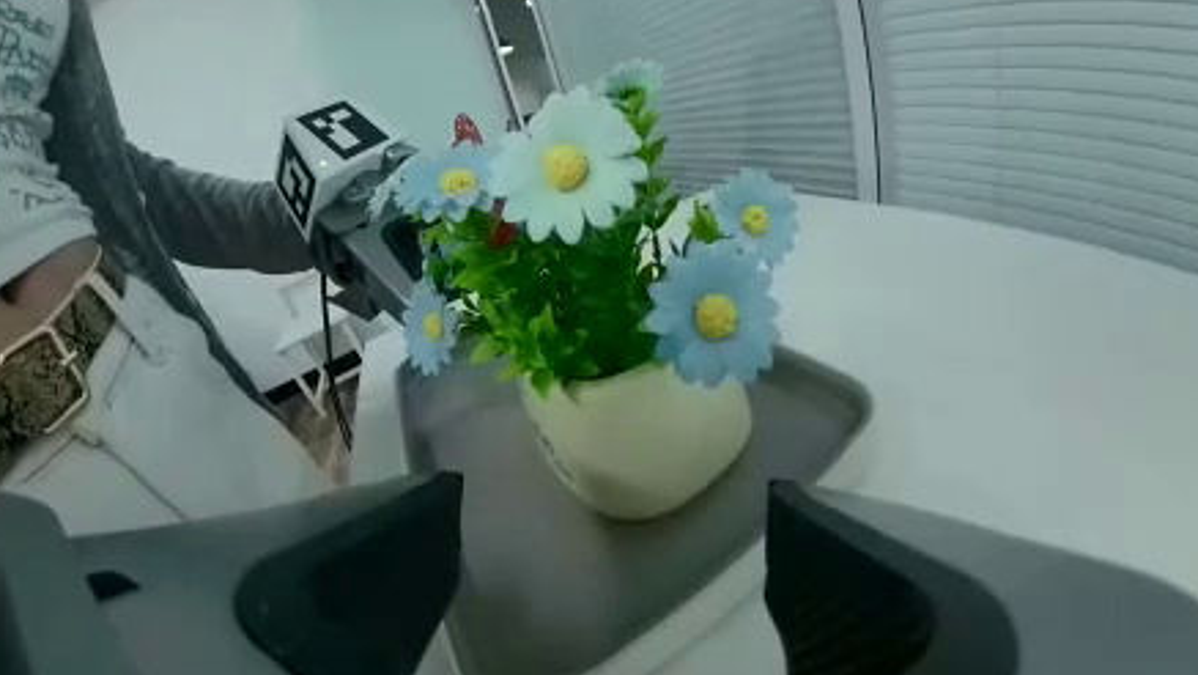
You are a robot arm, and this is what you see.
> How about the flower at x=714, y=311, does it exceed 0.6 inches across?
Yes
> How far does the camera sit from the flower at x=714, y=311 in inches? Just the number.
4
> Estimate the distance from the camera to the blue daisy at x=429, y=319. Report lengths in inches. Just the number.
6
